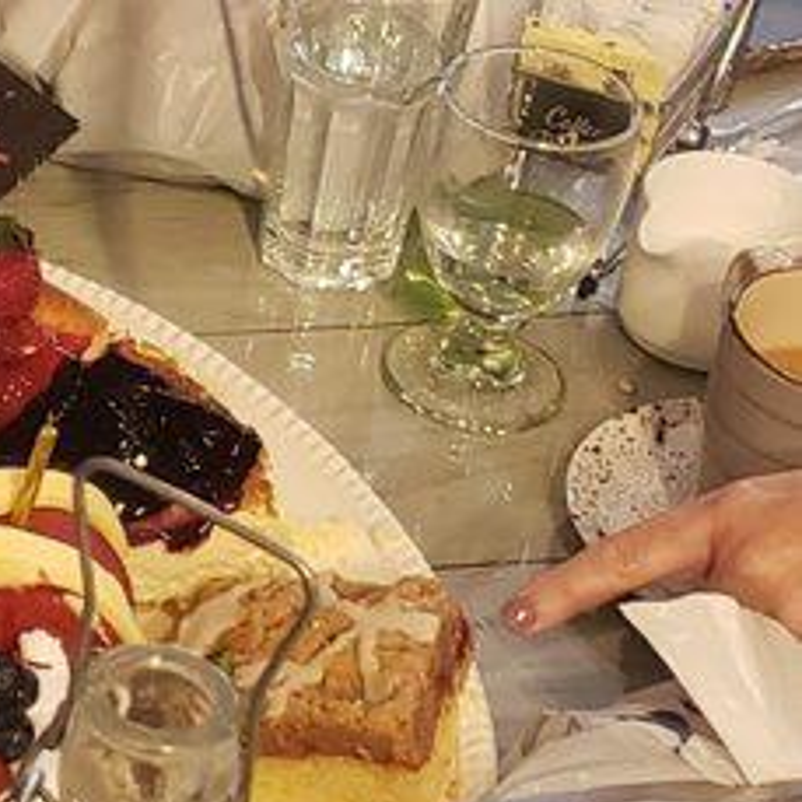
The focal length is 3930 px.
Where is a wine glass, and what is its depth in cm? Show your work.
Location: (513, 225)
Edges: (460, 425), (555, 50)
Size in pixels = sqrt((555 - 460)^2 + (425 - 50)^2) = 387 px
Physical size ≈ 14.9 cm
Depth = focal length * physical size / size in pixels = 3930 * 14.9 / 387 = 151.3 cm
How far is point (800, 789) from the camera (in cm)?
125.8
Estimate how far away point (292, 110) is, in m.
1.537
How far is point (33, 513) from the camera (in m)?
1.300
